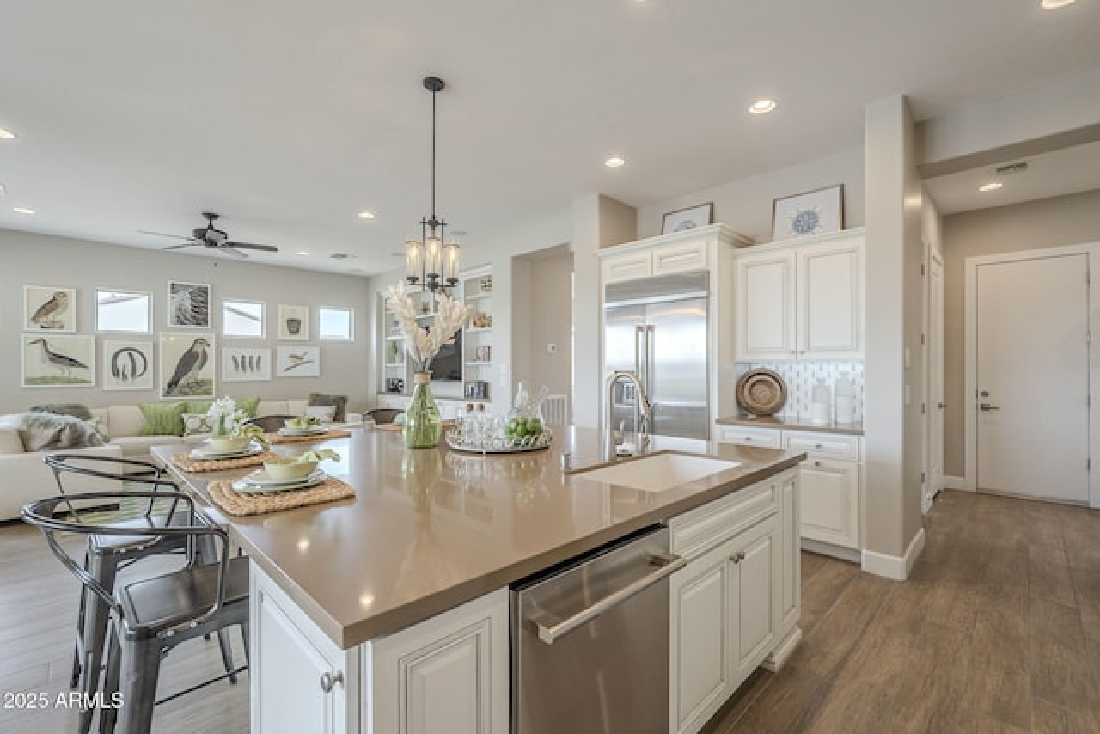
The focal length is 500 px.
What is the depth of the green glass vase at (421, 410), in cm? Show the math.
Endpoints: (421, 372), (421, 448)
Real size ≈ 34.7 cm
Size in pixels = 448 - 372 = 76 px
Distance = focal length * real size / size in pixels = 500 * 34.7 / 76 = 228.3 cm
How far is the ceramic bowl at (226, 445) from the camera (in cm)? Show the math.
Endpoints: (206, 444), (249, 444)
Real size ≈ 16.9 cm
Size in pixels = 249 - 206 = 43 px
Distance = focal length * real size / size in pixels = 500 * 16.9 / 43 = 196.5 cm
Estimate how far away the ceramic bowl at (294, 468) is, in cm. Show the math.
Endpoints: (263, 467), (317, 467)
Real size ≈ 15.8 cm
Size in pixels = 317 - 263 = 54 px
Distance = focal length * real size / size in pixels = 500 * 15.8 / 54 = 146.3 cm
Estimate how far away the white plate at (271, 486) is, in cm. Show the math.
Endpoints: (231, 482), (324, 481)
Real size ≈ 26.8 cm
Size in pixels = sqrt((324 - 231)^2 + (482 - 481)^2) = 93 px
Distance = focal length * real size / size in pixels = 500 * 26.8 / 93 = 144.1 cm
